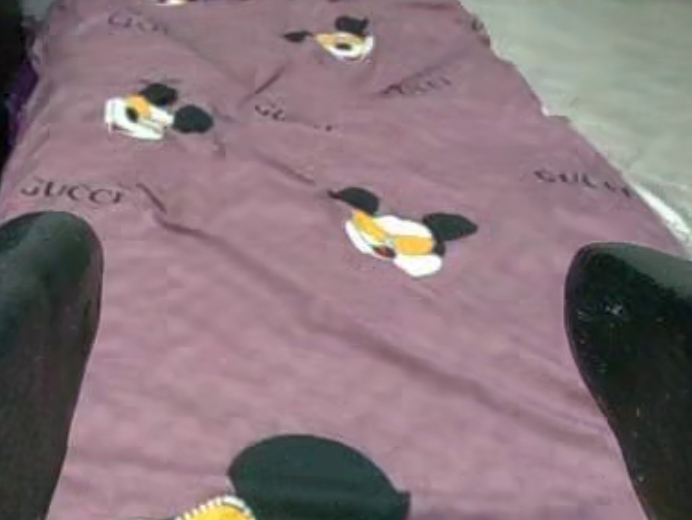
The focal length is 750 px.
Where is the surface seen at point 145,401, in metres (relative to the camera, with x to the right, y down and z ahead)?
(-0.137, 0.096, 0.510)

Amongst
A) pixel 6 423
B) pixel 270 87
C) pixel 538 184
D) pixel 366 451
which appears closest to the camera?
pixel 6 423

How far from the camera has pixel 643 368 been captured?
0.087 metres

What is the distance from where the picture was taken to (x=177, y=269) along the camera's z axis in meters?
0.623

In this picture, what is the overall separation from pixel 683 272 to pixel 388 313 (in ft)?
1.690

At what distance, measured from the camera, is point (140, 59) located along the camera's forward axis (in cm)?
93.5

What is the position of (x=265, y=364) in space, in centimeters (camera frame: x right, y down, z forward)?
(-6.0, 7.6, 54.8)

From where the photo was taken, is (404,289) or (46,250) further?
(404,289)

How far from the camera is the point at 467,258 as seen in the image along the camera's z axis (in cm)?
68.0

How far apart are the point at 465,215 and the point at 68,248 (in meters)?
0.660

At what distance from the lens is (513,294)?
2.104 ft

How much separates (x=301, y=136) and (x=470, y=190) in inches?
7.69

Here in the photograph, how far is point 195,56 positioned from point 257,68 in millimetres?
88

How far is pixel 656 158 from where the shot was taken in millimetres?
920

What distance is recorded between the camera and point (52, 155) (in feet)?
2.499

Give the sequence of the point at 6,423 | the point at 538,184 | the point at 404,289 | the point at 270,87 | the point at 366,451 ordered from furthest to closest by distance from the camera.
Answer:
the point at 270,87
the point at 538,184
the point at 404,289
the point at 366,451
the point at 6,423

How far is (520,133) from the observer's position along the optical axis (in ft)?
2.867

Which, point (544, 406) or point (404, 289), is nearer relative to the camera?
point (544, 406)

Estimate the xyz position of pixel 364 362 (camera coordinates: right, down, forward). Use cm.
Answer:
(1.2, 7.5, 55.8)

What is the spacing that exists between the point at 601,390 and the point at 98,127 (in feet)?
2.600

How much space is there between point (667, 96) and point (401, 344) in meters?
0.717

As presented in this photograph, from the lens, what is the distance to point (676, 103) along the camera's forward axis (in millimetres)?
1065
